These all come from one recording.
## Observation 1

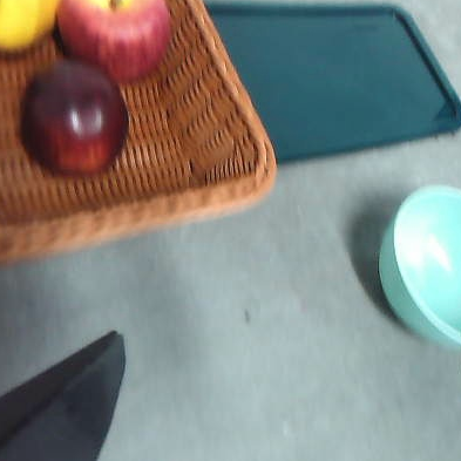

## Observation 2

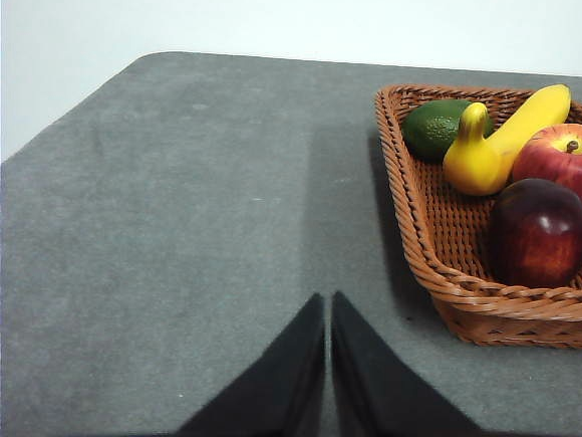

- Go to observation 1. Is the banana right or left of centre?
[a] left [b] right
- a
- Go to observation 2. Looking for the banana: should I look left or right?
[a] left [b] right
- b
